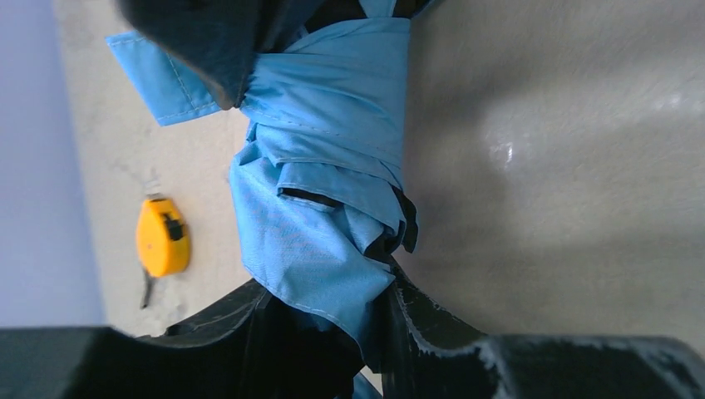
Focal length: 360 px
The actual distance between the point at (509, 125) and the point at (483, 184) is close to 2.4 centimetres.
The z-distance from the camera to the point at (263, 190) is 10.4 centimetres.
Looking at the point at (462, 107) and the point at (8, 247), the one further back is the point at (8, 247).
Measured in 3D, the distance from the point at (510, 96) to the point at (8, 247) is 55.9 centimetres.
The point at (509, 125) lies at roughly 13.2 centimetres from the camera.
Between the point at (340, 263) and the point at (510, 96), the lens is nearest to the point at (340, 263).
